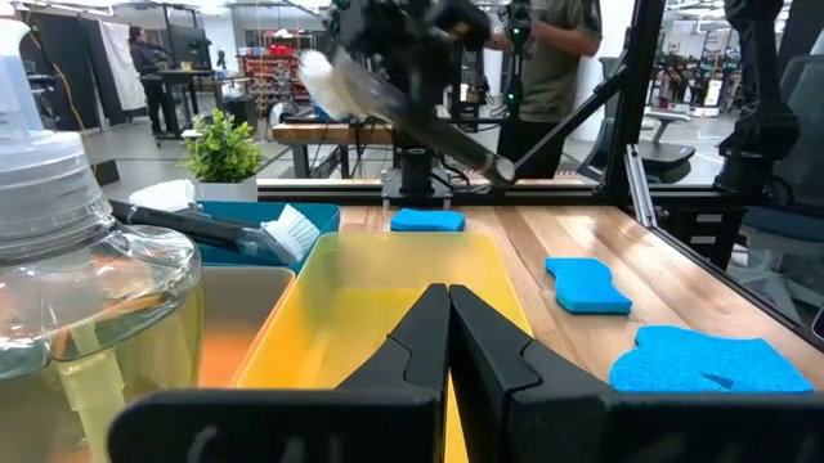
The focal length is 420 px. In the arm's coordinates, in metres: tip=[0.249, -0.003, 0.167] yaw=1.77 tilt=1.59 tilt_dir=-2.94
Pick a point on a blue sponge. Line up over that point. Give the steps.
Blue sponge: pixel (685, 360)
Spot straight below the gripper: below the picture
Error right in the picture ≈ 0.220 m
Error up in the picture ≈ 0.204 m
Picture right, in the arm's axes = (cos(yaw), sin(yaw)) = (cos(1.77), sin(1.77)) = (-0.198, 0.980)
Picture up, in the arm's axes = (-sin(yaw), cos(yaw)) = (-0.980, -0.198)
Move = error right · picture right + error up · picture up = 0.220 · (-0.198, 0.980) + 0.204 · (-0.980, -0.198) = (-0.243, 0.175) m
Target = tip + move = (0.249, -0.003) + (-0.243, 0.175) = (0.006, 0.172) m
Distance to move = √((-0.243)² + 0.175²) = 0.299 m
Lined up before the move (within 0.02 m)? 0.299 ≥ 0.02, so no
